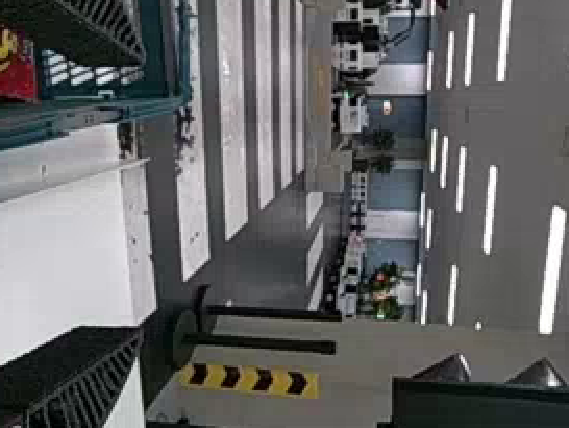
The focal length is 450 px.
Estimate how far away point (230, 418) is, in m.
2.557
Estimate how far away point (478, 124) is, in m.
7.200
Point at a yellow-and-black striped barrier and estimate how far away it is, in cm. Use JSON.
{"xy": [228, 378], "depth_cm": 249.2}
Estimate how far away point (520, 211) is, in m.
5.049
